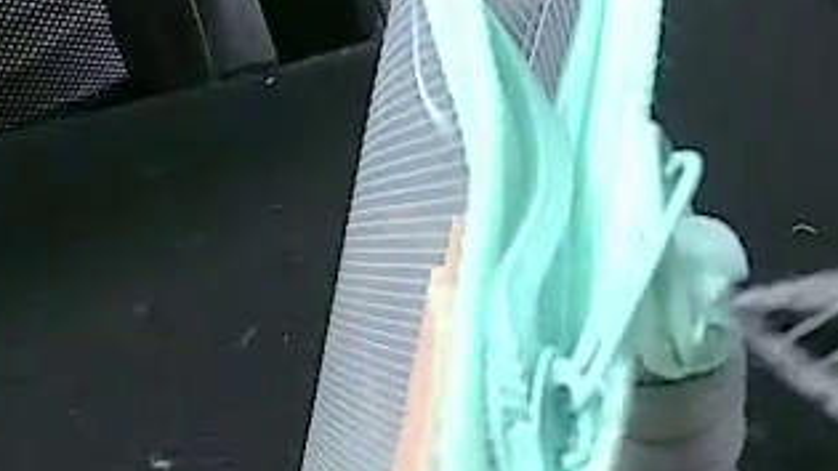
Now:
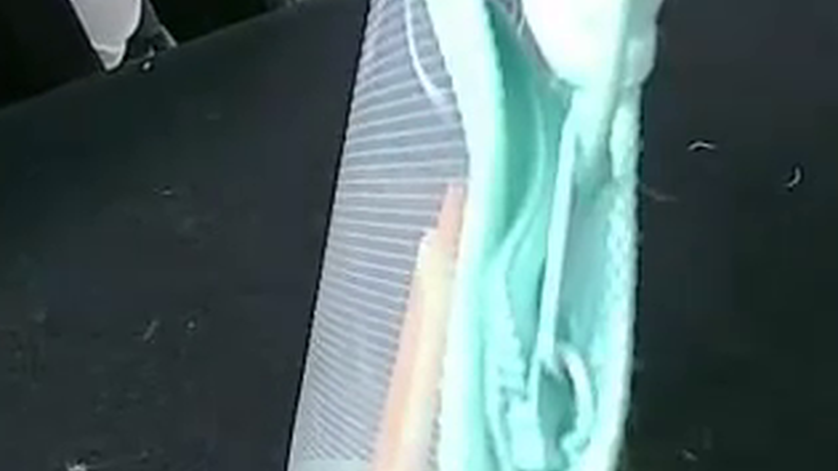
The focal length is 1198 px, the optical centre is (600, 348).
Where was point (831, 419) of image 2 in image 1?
out of view
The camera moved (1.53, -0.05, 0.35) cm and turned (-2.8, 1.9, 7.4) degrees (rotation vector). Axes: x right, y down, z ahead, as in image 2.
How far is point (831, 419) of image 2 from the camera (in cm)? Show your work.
Same point in image 1: out of view, so can't triangulate
Depth by eye ≈ 33.0 cm
